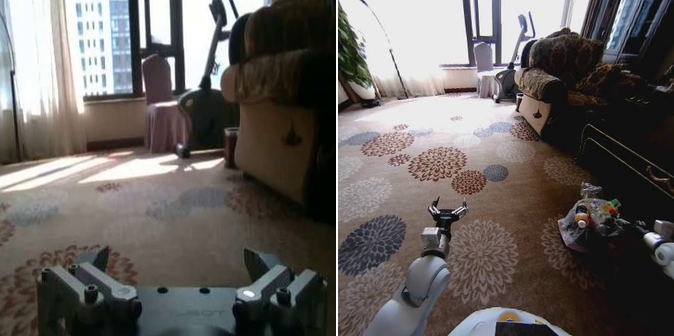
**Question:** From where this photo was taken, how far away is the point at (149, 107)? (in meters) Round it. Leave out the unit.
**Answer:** 3.6

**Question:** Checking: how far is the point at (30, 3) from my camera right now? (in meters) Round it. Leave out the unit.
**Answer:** 3.3

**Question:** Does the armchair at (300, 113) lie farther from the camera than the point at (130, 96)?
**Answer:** nope

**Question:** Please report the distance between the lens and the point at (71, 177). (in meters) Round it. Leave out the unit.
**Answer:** 2.6

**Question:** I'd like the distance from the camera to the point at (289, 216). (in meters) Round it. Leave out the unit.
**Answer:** 1.6

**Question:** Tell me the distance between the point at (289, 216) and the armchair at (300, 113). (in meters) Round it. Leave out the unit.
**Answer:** 0.4

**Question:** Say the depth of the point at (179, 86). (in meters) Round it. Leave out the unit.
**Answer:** 4.1

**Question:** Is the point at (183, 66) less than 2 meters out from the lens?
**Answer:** nope

